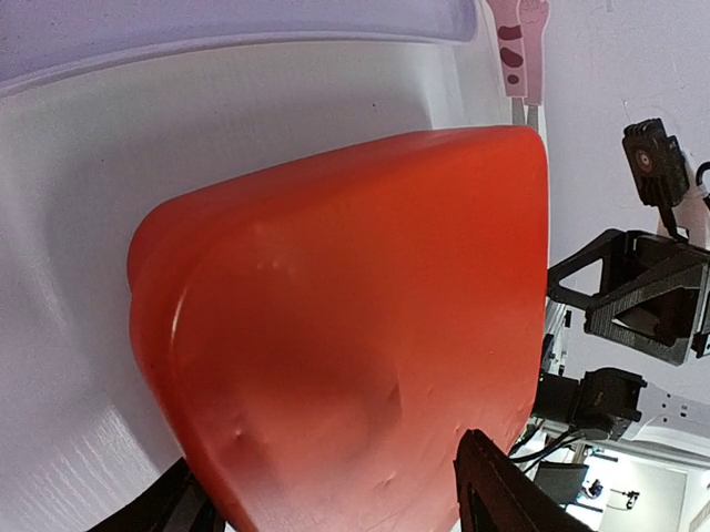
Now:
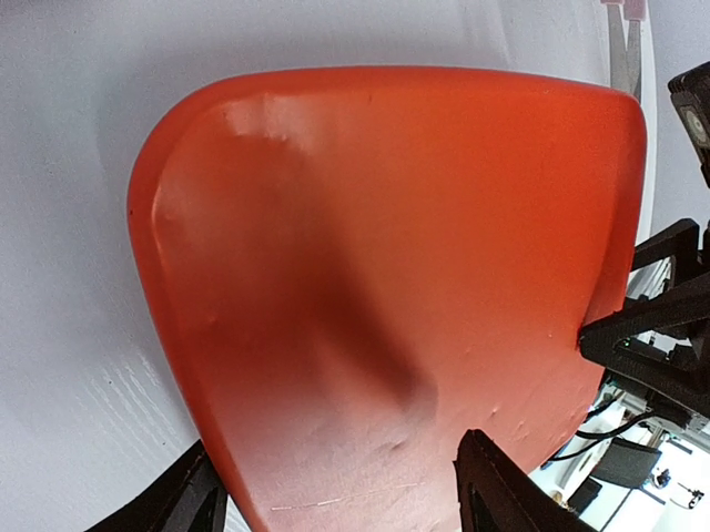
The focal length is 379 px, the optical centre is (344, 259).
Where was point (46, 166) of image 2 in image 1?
[82, 298]
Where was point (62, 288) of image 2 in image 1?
[101, 412]
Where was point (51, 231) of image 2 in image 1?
[89, 360]
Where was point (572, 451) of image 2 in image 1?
hidden
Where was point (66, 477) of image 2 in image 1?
out of view
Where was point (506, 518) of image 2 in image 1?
on the gripper
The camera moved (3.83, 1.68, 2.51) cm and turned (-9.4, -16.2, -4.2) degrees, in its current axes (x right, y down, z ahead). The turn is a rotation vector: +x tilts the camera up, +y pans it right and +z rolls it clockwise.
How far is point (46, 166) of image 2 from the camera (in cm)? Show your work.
Match in image 1: (82, 298)
Lens distortion: too large to triangulate
Estimated depth ≈ 8.2 cm
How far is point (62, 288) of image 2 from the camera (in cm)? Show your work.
Match in image 1: (101, 412)
Lens distortion: too large to triangulate
Estimated depth ≈ 9.4 cm
